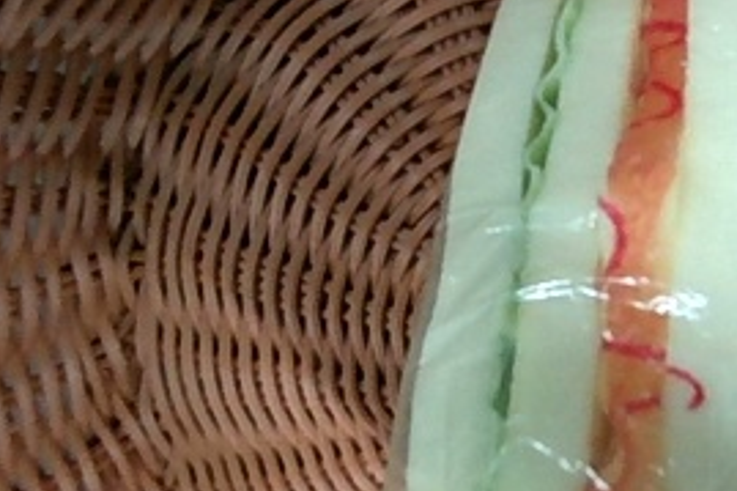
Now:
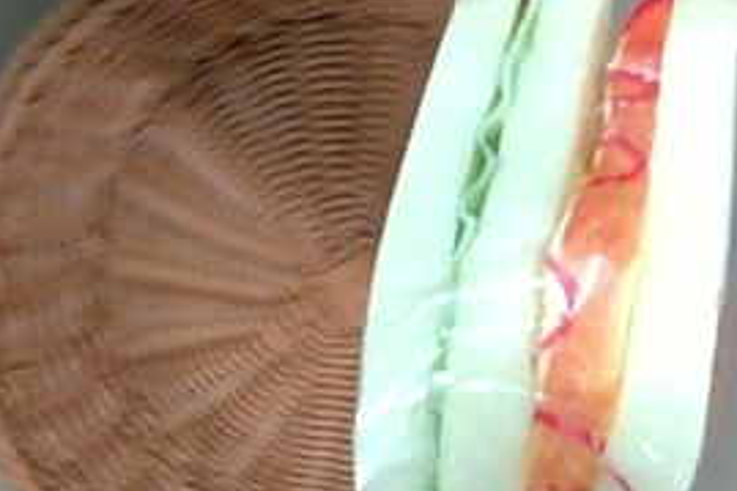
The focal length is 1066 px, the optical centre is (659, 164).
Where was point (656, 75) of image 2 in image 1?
moved
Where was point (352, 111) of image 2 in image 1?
hidden
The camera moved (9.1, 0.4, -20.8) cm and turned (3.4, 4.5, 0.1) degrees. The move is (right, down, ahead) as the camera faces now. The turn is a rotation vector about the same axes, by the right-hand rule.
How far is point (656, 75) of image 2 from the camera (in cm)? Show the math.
Match in image 1: it moved, so can't triangulate
Estimated depth: about 16.6 cm
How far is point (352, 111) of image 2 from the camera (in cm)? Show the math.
Match in image 1: hidden, so can't triangulate
Estimated depth: about 43.0 cm
